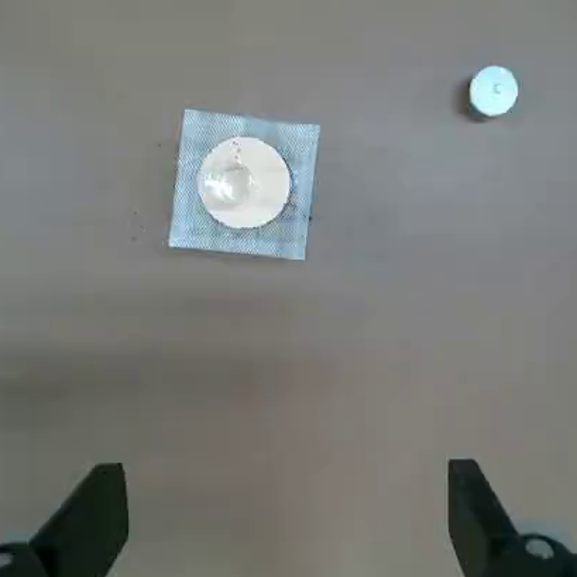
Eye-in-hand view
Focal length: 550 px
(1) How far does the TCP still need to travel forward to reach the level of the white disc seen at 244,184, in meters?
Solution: about 0.35 meters
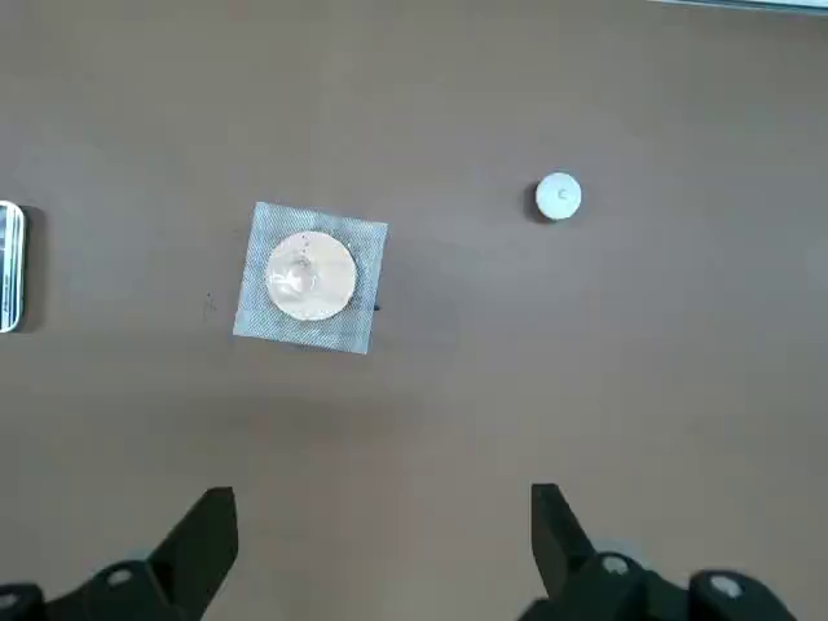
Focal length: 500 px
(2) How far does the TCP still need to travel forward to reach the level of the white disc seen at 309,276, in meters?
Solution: about 0.31 meters
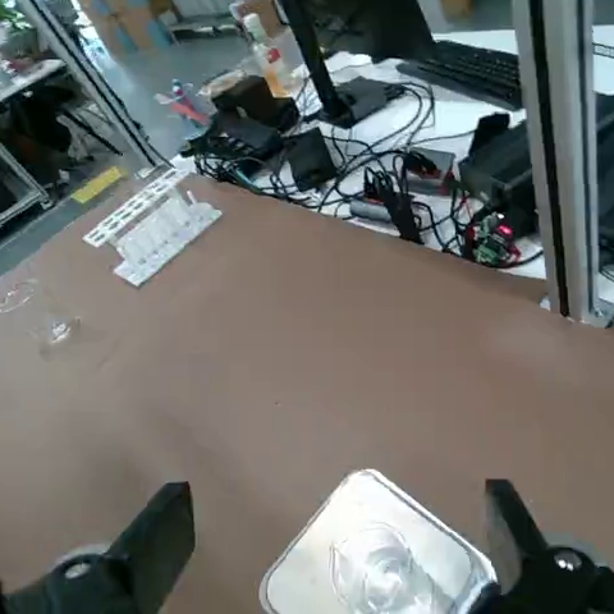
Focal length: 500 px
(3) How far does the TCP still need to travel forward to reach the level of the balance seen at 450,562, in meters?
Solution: about 0.21 meters
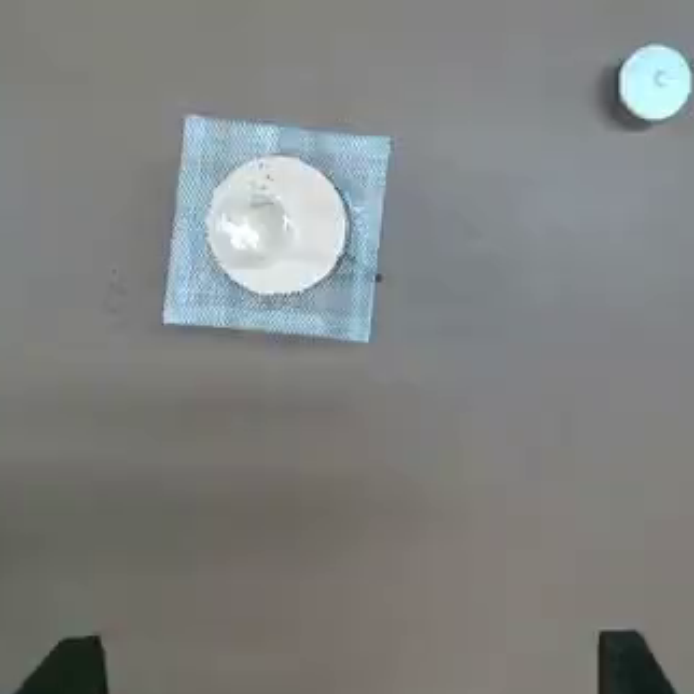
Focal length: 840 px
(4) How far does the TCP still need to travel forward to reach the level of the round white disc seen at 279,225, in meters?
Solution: about 0.36 meters
